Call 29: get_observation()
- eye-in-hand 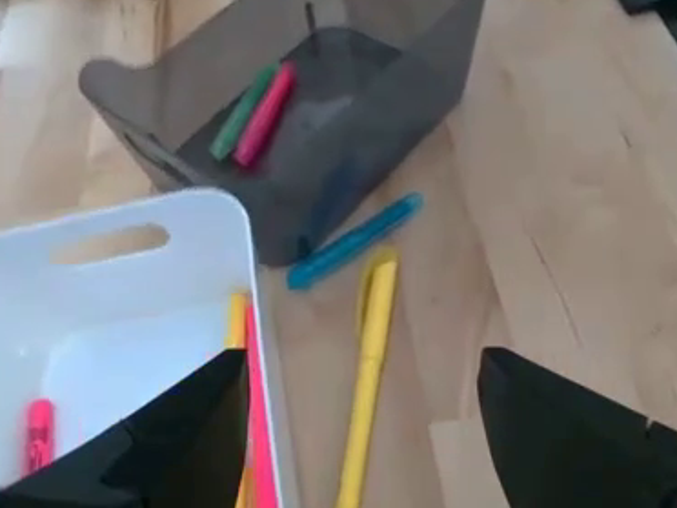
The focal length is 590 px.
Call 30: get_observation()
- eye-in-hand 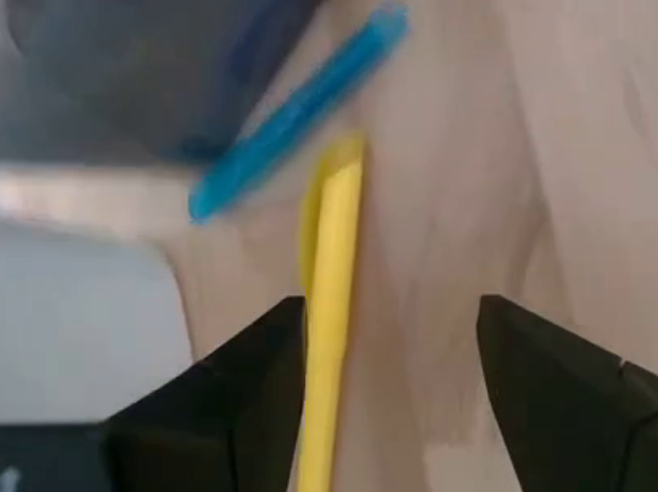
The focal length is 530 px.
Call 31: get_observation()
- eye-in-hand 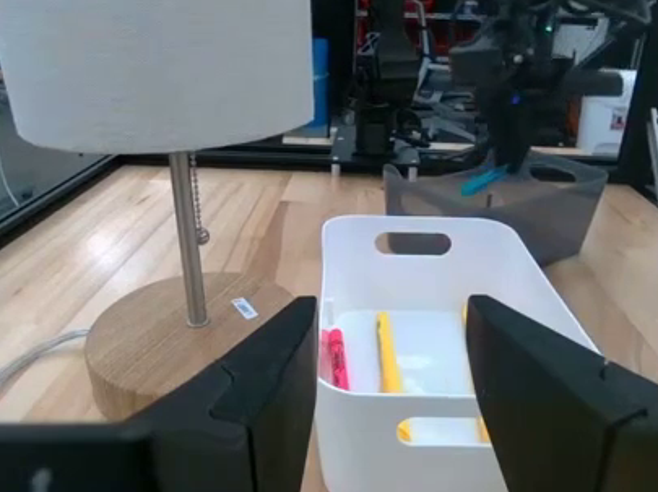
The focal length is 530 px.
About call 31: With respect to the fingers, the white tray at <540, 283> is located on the right.
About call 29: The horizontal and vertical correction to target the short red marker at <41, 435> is 0.15 m to the left and 0.12 m down.
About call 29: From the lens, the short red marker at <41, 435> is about 0.29 m away.
